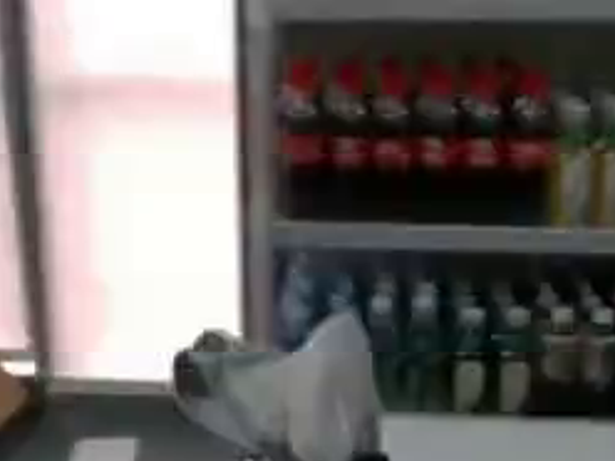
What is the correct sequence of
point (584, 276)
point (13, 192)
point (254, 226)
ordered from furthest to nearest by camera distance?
point (13, 192) → point (584, 276) → point (254, 226)

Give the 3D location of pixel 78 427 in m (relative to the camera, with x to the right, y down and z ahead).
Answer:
(-0.590, 0.506, 2.059)

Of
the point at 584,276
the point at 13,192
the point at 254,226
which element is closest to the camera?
the point at 254,226

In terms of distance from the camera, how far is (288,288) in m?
1.524

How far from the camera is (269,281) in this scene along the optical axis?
1.323 m

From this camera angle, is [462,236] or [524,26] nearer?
[462,236]

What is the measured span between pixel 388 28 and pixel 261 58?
393 millimetres

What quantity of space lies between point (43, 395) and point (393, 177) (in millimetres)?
1290

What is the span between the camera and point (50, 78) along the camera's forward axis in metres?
1.977

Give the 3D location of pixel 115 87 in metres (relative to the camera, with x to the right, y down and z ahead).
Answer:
(-0.466, -0.343, 1.974)

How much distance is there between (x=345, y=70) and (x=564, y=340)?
582 mm

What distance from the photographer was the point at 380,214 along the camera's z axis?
1.335m

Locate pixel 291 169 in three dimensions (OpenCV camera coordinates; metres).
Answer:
(-0.028, -0.099, 1.351)

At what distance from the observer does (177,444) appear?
1.981 meters

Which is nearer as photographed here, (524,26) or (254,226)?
(254,226)

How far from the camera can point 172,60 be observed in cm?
194.8

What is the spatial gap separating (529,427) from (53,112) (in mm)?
1677

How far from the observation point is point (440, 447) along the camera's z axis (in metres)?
0.554

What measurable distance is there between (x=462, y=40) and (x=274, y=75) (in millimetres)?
428

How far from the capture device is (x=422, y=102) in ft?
4.306

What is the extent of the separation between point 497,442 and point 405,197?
2.685 feet

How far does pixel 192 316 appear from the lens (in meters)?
2.113
